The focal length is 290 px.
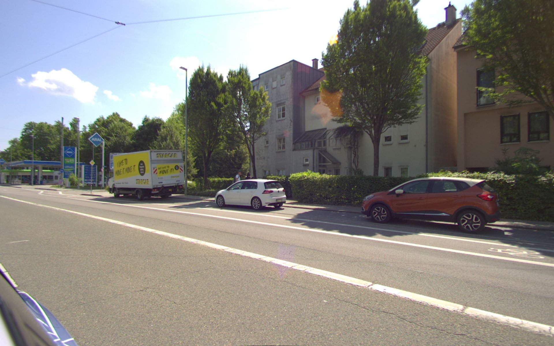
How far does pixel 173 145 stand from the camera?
36.6 metres

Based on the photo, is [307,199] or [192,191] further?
[192,191]

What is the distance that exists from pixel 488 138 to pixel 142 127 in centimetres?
4698

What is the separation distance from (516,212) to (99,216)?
1585cm

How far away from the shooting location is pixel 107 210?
1403 cm

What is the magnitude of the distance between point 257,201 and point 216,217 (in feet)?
9.42

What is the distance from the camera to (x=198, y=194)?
908 inches

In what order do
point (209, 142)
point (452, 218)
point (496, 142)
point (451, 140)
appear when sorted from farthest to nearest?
point (209, 142) → point (451, 140) → point (496, 142) → point (452, 218)

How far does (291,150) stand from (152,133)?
3173cm

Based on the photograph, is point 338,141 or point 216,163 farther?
point 216,163

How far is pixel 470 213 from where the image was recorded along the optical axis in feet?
26.9

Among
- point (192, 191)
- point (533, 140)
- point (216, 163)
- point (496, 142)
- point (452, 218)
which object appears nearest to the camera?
point (452, 218)

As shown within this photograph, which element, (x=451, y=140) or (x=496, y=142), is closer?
(x=496, y=142)

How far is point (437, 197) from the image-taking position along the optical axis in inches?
344

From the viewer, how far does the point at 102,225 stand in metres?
8.97

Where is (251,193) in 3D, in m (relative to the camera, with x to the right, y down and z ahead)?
(-1.04, 1.00, 13.79)

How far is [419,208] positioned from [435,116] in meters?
11.8

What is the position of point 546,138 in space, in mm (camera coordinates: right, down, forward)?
(13457, -1614, 14149)

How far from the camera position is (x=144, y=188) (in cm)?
2007

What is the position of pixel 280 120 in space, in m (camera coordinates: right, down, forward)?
(0.68, -4.55, 25.95)

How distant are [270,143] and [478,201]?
1989cm

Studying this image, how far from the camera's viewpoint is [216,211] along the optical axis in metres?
13.8

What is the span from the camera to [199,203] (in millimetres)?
18805
